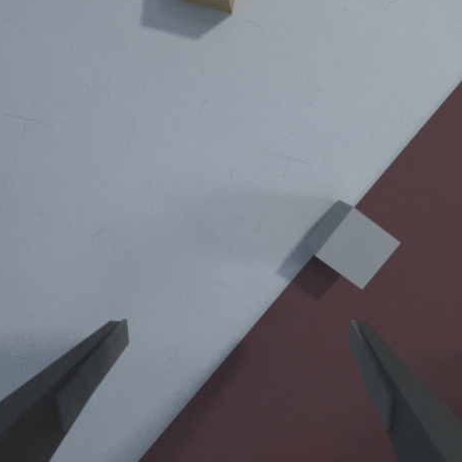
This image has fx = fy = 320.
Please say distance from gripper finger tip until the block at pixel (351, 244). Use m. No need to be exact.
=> 0.08 metres
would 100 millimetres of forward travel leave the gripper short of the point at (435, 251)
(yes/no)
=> No
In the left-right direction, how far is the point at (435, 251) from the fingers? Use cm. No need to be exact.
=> Right 12 centimetres
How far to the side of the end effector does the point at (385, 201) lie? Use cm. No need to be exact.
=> Right 8 centimetres
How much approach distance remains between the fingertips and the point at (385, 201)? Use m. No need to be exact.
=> 0.08 metres
